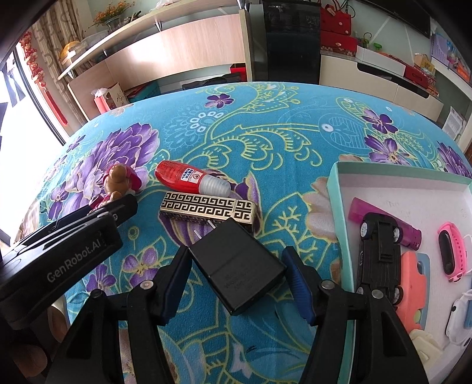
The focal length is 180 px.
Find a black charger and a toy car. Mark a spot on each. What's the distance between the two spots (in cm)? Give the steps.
Black charger: at (239, 269), depth ≈ 9.6 cm
Toy car: at (380, 254), depth ≈ 8.4 cm
Gap across the image ≈ 9.0 cm
Depth gap = 9.6 - 8.4 = 1.2 cm
Distance = sqrt(gap across the image^2 + depth gap^2) = sqrt(9.0^2 + 1.2^2) = 9.1 cm
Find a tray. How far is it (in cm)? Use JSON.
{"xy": [336, 207], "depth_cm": 11.7}
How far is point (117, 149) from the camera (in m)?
0.229
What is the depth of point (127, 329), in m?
0.099
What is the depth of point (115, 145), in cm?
23.6
